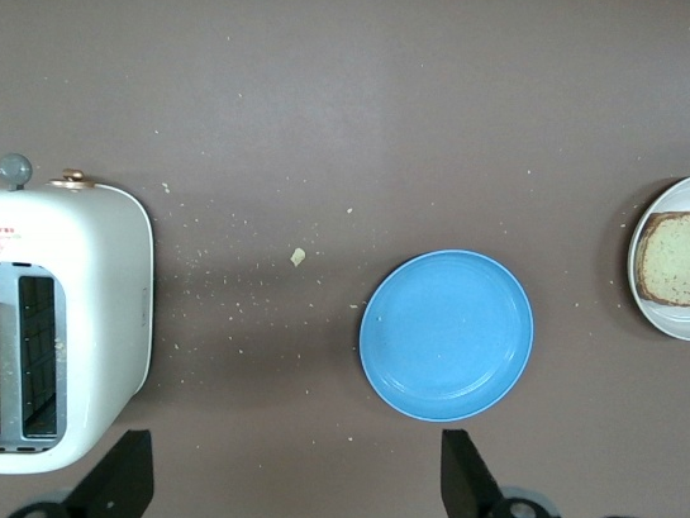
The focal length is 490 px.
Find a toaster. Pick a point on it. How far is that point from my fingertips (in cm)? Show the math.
Where the fingertips would meet: pixel (298, 440), depth: about 16.4 cm
Toaster: pixel (98, 302), depth: about 37.3 cm
Forward = object depth - fingertip depth = 37.3 - 16.4 = 20.9 cm
Right of the fingertips: about -16.6 cm
Down from the fingertips: about -2.6 cm
Distance = sqrt(forward^2 + right^2 + down^2) = sqrt(20.9^2 + (-16.6)^2 + (-2.6)^2) = 26.8 cm
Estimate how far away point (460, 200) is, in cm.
54.5
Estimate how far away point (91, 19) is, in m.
0.480
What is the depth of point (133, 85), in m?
0.494
